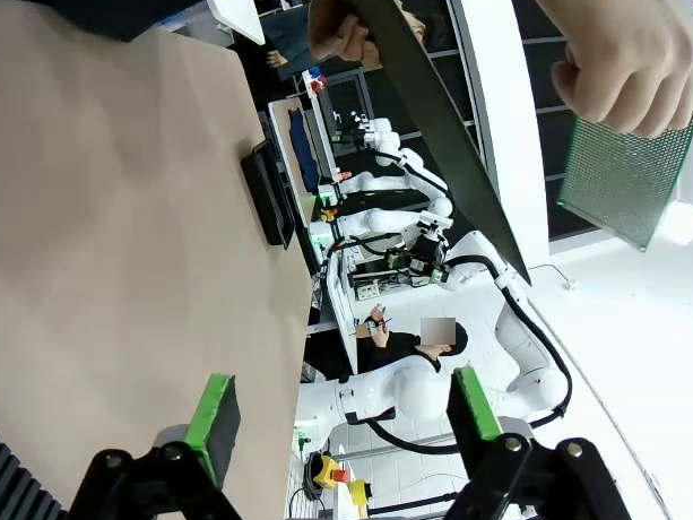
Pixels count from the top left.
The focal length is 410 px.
Input: Compared to the point at <102, 48>, how much farther from the lens is the point at <147, 80>? In meters, please. Return JSON.
Output: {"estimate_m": 0.086}
Input: As seen in the photo, which lies farther from the camera: the point at <310, 403> or the point at <146, 187>? Return JSON.
Output: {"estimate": "point at <310, 403>"}
Input: What distance separates the point at <414, 301> from the camera? In meters, please. Return JSON.
Output: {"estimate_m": 4.862}
Input: Work out how far the point at <147, 80> is from the point at <414, 301>. In meters, please. Return JSON.
Output: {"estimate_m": 4.655}
Input: Distance of the point at <102, 48> relative to the point at <627, 396>? In meters, please. Return JSON.
Output: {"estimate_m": 3.693}
Input: Is the point at <627, 396> farther from the camera than the point at <491, 77>? Return JSON.
Output: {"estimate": false}
